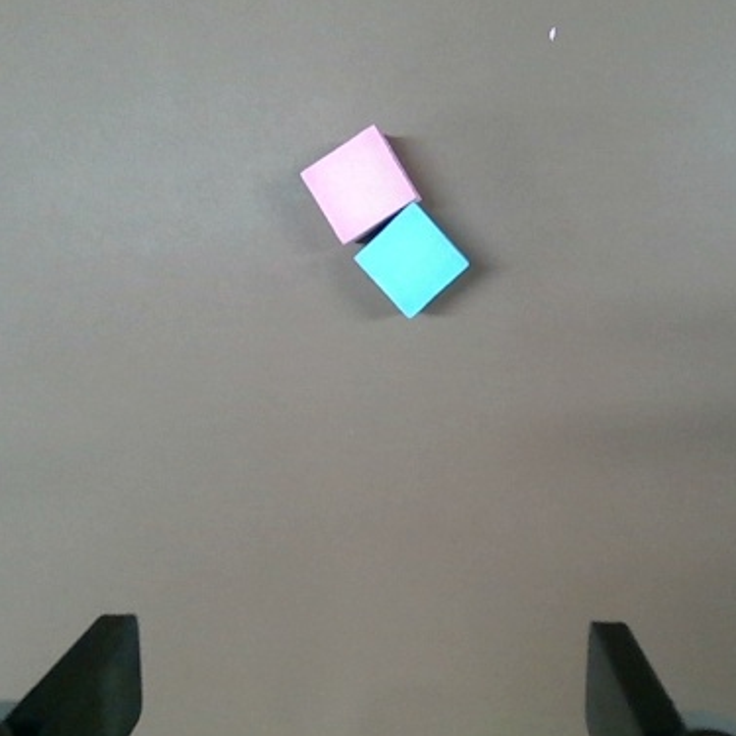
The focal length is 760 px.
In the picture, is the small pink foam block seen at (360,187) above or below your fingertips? Above
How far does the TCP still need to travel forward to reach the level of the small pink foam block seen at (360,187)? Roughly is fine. 39 cm
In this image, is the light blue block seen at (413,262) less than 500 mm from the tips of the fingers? Yes
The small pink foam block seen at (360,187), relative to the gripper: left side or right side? Left
